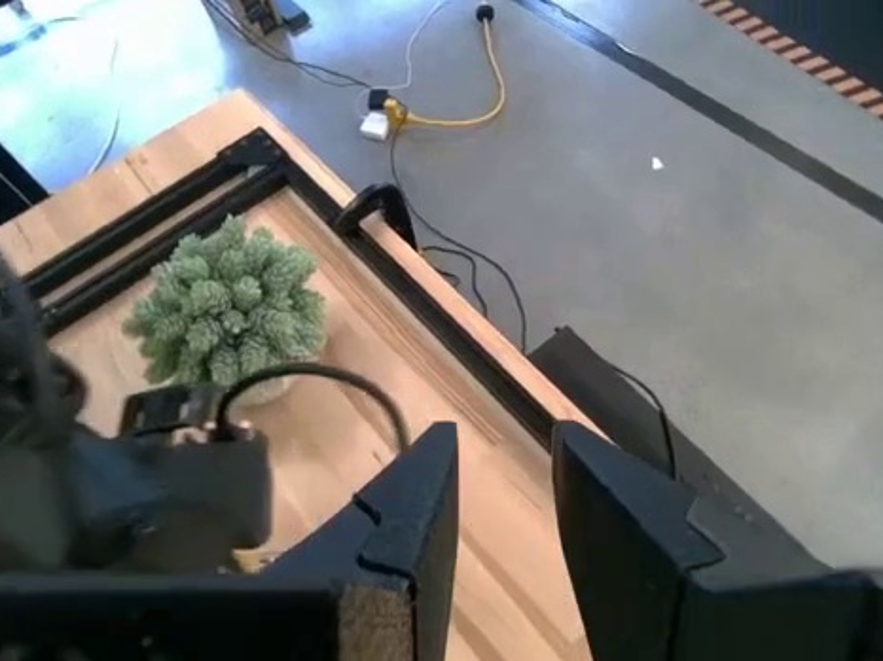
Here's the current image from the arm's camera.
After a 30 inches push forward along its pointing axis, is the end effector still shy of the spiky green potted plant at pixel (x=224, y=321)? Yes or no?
No
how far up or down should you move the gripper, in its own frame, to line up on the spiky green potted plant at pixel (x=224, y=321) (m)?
The up/down offset of the spiky green potted plant at pixel (x=224, y=321) from the tool axis, in the gripper's frame, is 0.09 metres down.
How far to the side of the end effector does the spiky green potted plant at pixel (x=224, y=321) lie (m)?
0.18 metres to the left to line up with the spiky green potted plant at pixel (x=224, y=321).
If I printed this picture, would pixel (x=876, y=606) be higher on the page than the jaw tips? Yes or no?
No.
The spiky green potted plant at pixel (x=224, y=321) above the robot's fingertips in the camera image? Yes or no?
Yes.
